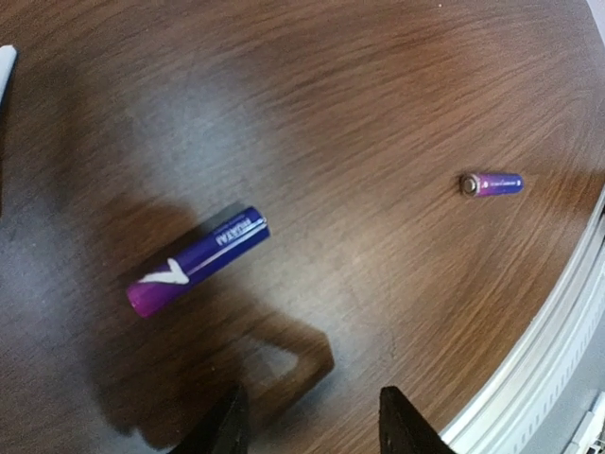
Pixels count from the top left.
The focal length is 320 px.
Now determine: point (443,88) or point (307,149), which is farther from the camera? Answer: Checking point (443,88) against point (307,149), the farther from the camera turns out to be point (443,88).
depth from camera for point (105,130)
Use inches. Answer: Point (105,130) sits 2.9 inches from the camera.
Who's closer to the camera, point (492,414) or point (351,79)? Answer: Comparing how far point (492,414) and point (351,79) are from the camera, the nearer is point (351,79).
